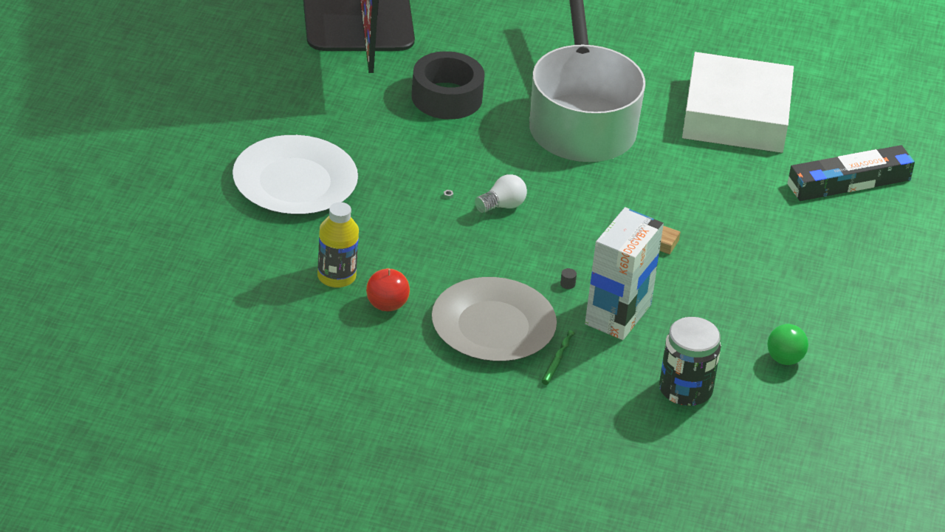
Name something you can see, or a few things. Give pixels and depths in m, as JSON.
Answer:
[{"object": "pot", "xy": [585, 98], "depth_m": 4.343}, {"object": "cap", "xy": [568, 278], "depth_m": 3.994}]

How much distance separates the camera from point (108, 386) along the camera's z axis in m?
3.787

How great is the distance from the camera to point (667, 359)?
3.807 meters

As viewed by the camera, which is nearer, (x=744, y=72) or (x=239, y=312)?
(x=239, y=312)

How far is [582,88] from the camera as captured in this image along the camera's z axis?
4342mm

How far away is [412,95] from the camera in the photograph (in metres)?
4.310

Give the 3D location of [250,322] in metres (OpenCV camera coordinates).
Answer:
(-0.308, 0.079, 3.905)

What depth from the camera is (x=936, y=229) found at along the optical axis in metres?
4.168

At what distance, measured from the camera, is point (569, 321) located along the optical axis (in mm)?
3955

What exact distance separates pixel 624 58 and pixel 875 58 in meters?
0.461

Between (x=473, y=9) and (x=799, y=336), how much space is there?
92.0 centimetres

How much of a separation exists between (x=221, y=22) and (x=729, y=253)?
3.010 ft

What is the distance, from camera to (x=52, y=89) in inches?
168.17

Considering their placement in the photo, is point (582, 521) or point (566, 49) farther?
point (566, 49)

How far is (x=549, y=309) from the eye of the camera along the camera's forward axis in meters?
3.947

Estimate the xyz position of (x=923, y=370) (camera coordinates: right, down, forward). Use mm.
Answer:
(631, 146, 3929)

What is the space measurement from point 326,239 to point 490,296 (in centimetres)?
24.8

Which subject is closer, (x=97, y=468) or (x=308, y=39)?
(x=97, y=468)
